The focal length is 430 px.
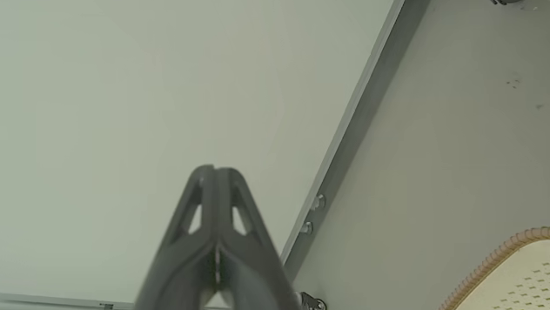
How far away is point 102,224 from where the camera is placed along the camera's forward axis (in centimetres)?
90.4

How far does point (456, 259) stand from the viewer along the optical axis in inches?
27.05

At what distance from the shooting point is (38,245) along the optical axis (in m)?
0.896

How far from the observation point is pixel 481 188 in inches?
26.08

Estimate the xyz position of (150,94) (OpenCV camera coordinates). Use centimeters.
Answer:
(-23.2, -11.2, 76.9)

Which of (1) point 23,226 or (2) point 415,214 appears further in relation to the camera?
(1) point 23,226

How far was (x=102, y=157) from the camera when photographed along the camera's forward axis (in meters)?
0.814

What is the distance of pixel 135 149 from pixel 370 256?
1.660 ft

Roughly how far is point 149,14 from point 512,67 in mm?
548

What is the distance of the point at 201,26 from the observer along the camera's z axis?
28.52 inches

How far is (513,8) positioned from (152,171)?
66.8cm

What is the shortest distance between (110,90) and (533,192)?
66.0 centimetres

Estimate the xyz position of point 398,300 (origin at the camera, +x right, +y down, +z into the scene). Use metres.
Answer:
(0.209, 0.253, 0.791)

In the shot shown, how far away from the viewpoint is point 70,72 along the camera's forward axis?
710 millimetres

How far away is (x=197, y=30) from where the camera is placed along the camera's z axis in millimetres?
726

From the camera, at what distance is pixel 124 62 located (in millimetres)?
724

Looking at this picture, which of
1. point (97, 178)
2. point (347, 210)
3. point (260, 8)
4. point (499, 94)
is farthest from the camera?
point (347, 210)

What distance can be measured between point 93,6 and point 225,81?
267mm

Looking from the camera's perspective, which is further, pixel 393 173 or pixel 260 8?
pixel 393 173

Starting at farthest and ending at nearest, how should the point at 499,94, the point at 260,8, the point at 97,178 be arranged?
1. the point at 97,178
2. the point at 260,8
3. the point at 499,94

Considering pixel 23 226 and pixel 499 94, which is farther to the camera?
pixel 23 226

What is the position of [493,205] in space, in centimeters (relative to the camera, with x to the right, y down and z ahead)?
(29.5, 6.8, 64.1)

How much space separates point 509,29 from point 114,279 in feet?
3.054
